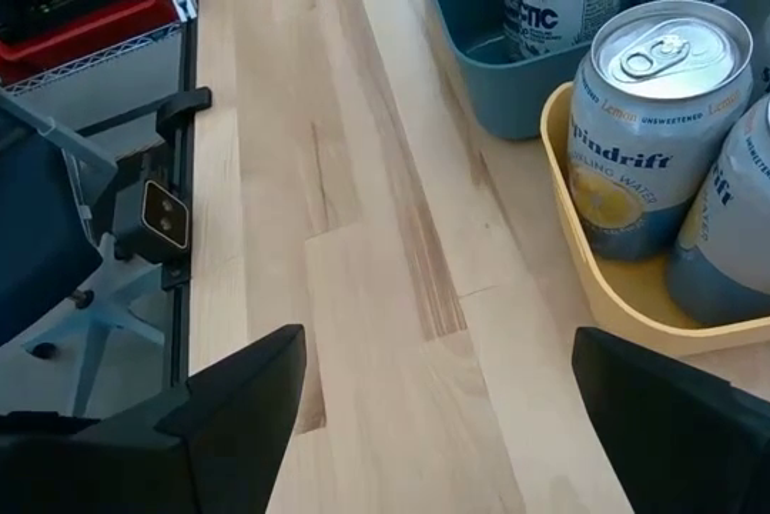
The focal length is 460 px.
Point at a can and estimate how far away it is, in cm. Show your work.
Pixel: (663, 73)
Edges: (575, 85), (712, 160)
Span in pixels = sqrt((712 - 575)^2 + (160 - 85)^2) = 156 px
Physical span: about 6.1 cm
Distance from the camera = focal length * physical span / span in pixels = 460 * 6.1 / 156 = 18.0 cm
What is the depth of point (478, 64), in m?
0.261
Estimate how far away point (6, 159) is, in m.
1.060
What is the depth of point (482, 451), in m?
0.240
